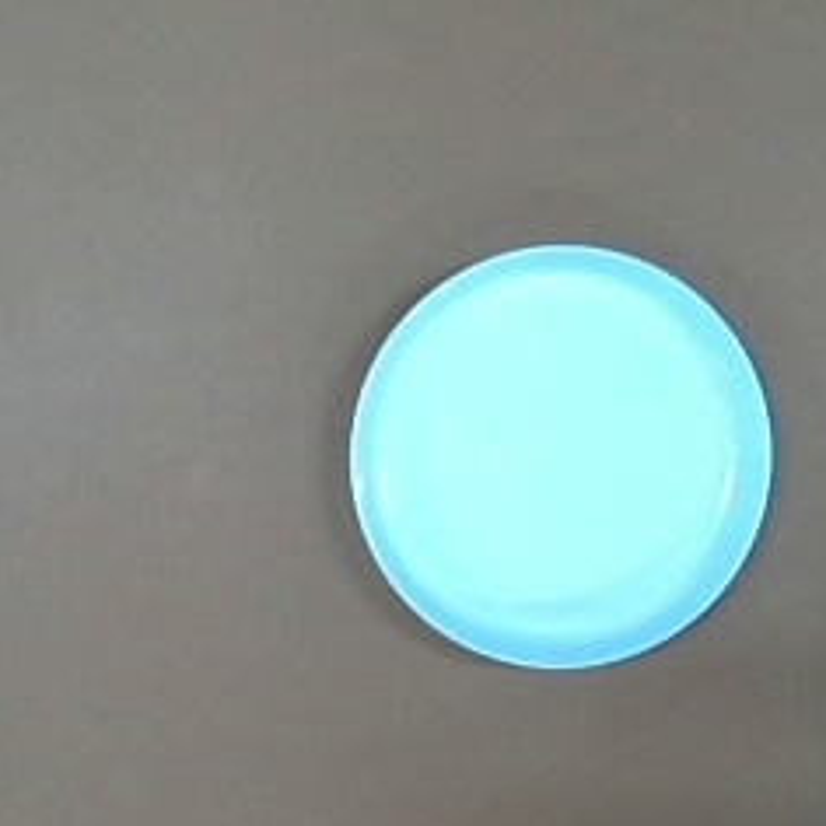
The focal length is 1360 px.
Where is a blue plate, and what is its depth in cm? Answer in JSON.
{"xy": [565, 453], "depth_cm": 61.1}
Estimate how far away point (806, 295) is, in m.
0.611
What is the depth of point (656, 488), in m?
0.612
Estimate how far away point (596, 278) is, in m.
0.599
